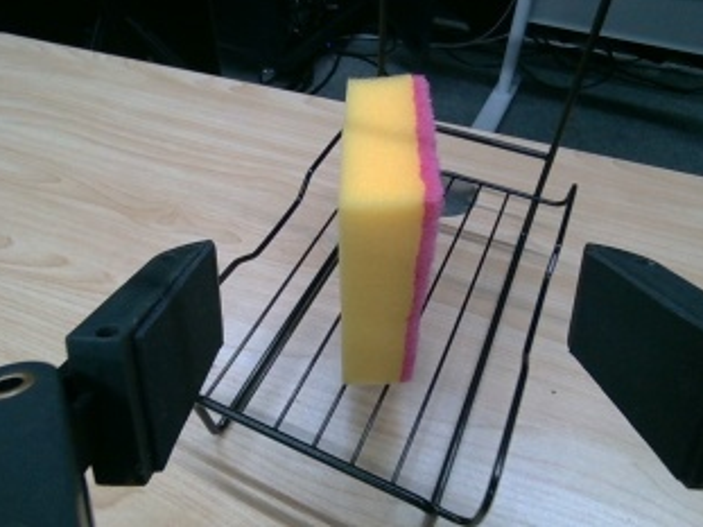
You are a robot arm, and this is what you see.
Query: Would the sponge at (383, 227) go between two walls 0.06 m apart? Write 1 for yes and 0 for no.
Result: 1
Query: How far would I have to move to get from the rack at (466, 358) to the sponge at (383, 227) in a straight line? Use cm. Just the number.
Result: 14.4
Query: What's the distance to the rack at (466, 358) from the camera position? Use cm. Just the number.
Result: 26.4
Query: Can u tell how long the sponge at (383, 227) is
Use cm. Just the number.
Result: 12.3
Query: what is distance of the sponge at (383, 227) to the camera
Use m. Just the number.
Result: 0.145
